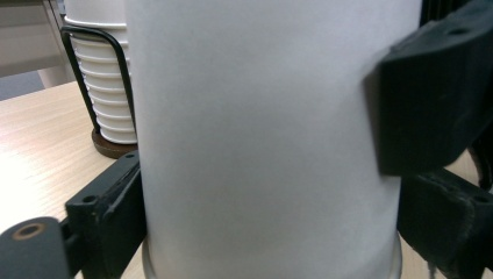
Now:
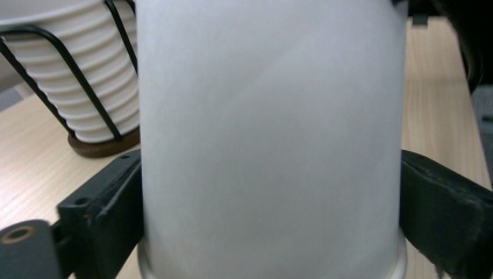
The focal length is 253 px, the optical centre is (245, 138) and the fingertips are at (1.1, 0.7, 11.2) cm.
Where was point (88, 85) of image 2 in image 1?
[132, 91]
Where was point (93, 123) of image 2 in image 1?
[123, 125]
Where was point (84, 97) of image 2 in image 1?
[124, 100]
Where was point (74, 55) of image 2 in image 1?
[129, 62]
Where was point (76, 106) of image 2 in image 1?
[113, 106]
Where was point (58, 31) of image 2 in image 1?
[122, 40]
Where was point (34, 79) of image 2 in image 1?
[82, 73]
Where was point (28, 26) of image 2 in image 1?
[98, 30]
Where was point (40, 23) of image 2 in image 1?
[108, 30]
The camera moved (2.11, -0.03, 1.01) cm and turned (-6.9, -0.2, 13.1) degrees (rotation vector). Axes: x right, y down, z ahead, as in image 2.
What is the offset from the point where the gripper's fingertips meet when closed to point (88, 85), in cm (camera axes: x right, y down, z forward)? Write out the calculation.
Same point in image 1: (132, 91)
Lens distortion: small
Without the rotation = (132, 91) rotated by (6.9, 0.2, -13.1) degrees = (119, 87)
Shift in x = 119 - 88 = 31 px
Pixels from centre = 119 - 245 = -126 px
Depth = (focal length * move right - pixels from centre * move ahead) / shift = (253 * 2.11 - (-126) * 1.01) / 31 = (533.83 - (-127.26)) / 31 = 661.09 / 31 = 21.3 cm
Right of the camera ≈ -13.3 cm
Down from the camera ≈ -4.6 cm
Offset = (right, down, depth) - fingertips = (-13.3, -4.6, 21.3) - (1.1, 0.7, 11.2) = (-14.4, -5.3, 10.1) cm
Between the fingers? no
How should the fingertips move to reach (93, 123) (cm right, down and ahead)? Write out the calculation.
Same point in image 1: (123, 125)
Lens distortion: small
Without the rotation = (123, 125) rotated by (6.9, 0.2, -13.1) degrees = (120, 123)
Shift in x = 120 - 93 = 27 px
Pixels from centre = 120 - 245 = -125 px
Depth = (focal length * move right - pixels from centre * move ahead) / shift = (253 * 2.11 - (-125) * 1.01) / 27 = (533.83 - (-126.25)) / 27 = 660.08 / 27 = 24.4 cm
Right of the camera ≈ -14.8 cm
Down from the camera ≈ -1.5 cm
Offset = (right, down, depth) - fingertips = (-14.8, -1.5, 24.4) - (1.1, 0.7, 11.2) = (-15.9, -2.2, 13.2) cm
Between the fingers? no
